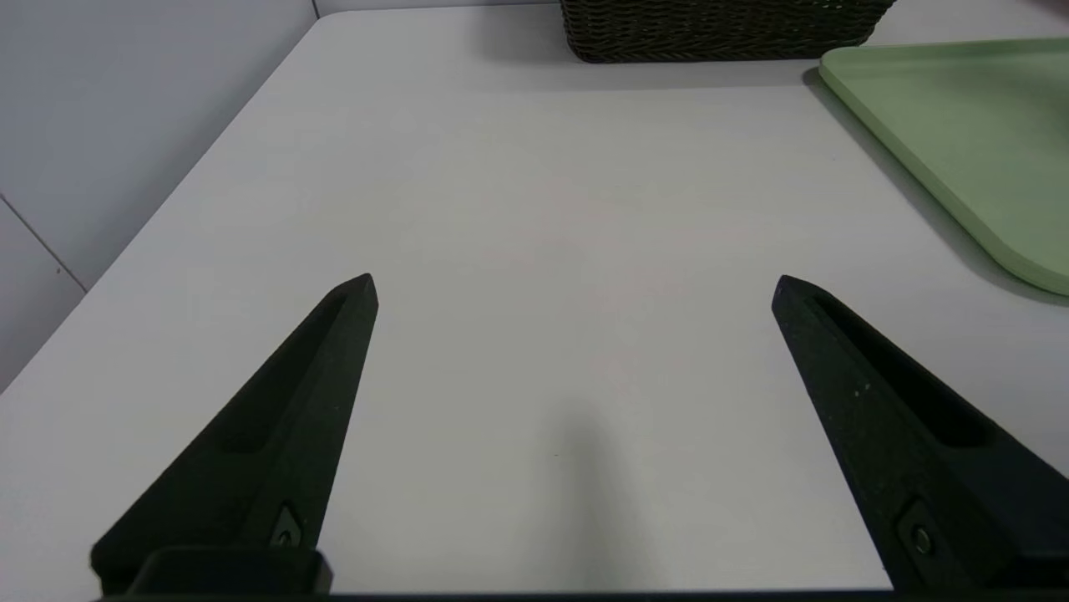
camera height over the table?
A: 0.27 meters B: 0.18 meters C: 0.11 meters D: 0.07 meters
B
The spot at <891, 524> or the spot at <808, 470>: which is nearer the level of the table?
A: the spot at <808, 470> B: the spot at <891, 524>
A
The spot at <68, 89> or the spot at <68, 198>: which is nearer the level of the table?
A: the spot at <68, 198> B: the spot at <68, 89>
A
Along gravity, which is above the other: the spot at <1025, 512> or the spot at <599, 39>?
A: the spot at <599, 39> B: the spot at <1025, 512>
B
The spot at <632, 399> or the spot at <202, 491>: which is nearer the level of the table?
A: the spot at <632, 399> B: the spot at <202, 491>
A
